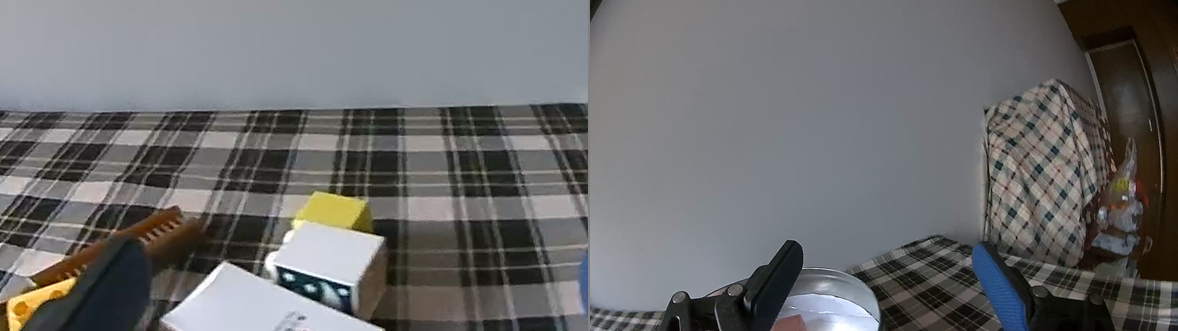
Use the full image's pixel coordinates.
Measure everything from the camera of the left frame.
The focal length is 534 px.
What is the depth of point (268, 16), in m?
0.373
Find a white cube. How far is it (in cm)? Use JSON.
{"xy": [330, 268], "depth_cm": 20.0}
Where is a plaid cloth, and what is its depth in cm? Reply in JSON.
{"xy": [466, 176], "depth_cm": 30.8}
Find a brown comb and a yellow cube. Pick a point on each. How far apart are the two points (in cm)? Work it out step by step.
Brown comb: pixel (178, 235), depth: about 24.4 cm
Yellow cube: pixel (335, 214), depth: about 23.8 cm
Offset in the image plane: about 7.9 cm
Depth offset = 24.4 - 23.8 = 0.6 cm
Distance = sqrt(offset in the image plane^2 + depth offset^2) = sqrt(7.9^2 + 0.6^2) = 7.9 cm
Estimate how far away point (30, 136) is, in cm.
36.2
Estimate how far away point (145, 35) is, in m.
0.380
